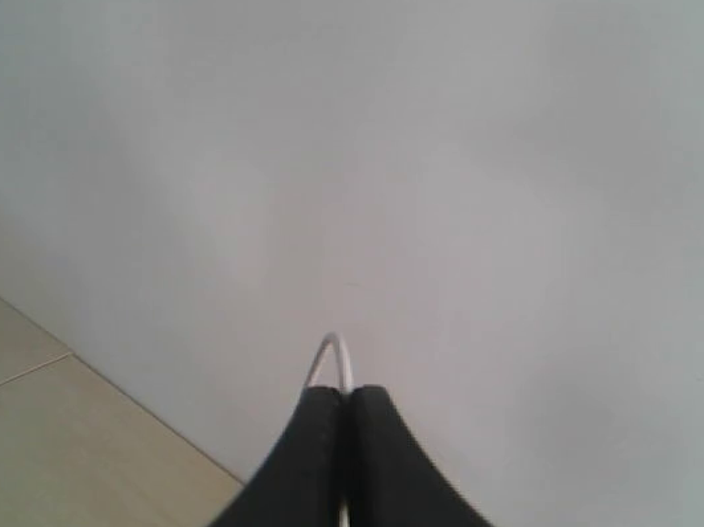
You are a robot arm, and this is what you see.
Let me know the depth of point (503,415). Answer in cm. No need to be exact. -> Around 57 cm
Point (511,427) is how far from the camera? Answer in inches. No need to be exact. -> Around 23 in
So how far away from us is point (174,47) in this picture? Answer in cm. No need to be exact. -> Around 67 cm
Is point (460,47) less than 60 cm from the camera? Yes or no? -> Yes
